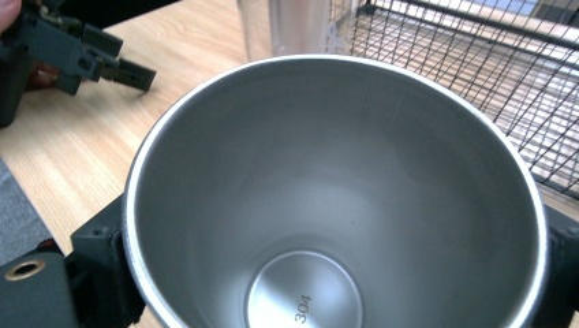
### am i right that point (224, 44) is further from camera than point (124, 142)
yep

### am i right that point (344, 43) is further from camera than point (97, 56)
nope

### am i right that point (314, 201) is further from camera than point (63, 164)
nope

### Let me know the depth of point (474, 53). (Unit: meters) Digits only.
0.353

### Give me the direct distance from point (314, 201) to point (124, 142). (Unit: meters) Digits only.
0.213

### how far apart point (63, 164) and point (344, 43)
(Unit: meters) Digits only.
0.249

